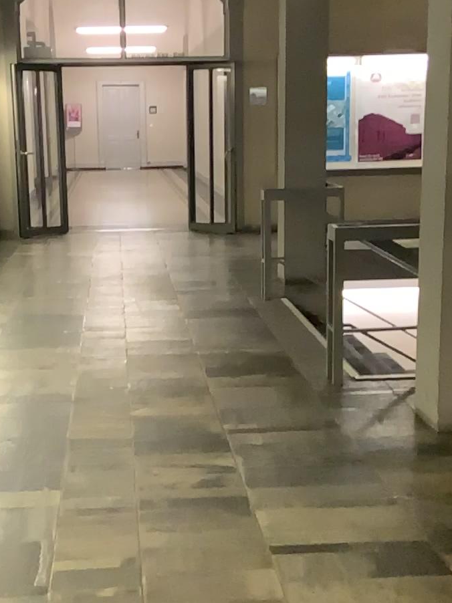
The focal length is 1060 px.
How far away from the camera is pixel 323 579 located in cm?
348

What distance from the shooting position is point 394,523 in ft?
12.9

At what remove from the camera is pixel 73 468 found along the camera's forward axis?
14.9 ft

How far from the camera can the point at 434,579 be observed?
3468 mm

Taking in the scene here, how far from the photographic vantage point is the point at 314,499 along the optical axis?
4.20 meters
